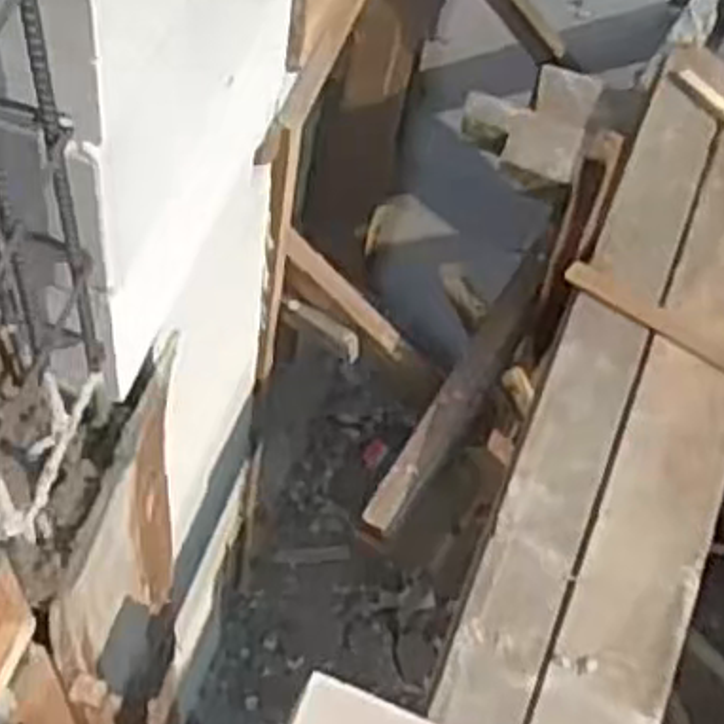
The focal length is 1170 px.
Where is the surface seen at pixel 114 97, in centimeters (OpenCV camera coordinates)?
(-17.3, -18.4, 79.7)

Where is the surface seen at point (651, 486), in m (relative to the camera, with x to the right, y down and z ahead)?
(0.378, 0.164, 1.604)

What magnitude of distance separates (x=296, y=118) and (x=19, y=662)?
78.0cm

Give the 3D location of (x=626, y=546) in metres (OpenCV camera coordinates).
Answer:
(0.338, 0.239, 1.568)

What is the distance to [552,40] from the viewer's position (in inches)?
98.70

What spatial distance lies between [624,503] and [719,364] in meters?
0.294

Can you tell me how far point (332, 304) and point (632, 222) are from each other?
0.507 metres

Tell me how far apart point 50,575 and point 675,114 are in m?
1.355

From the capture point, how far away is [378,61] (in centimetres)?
268.9

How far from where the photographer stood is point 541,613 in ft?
5.014

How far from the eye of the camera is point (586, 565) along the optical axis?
1.561 meters

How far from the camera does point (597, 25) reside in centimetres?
247.1

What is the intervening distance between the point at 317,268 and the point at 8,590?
0.980 metres

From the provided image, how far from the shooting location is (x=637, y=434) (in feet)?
5.401

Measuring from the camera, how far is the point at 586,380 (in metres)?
1.681

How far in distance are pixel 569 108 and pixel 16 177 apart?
137.2 cm

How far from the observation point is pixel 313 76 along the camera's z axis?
1.536 metres

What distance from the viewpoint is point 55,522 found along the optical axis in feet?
3.547
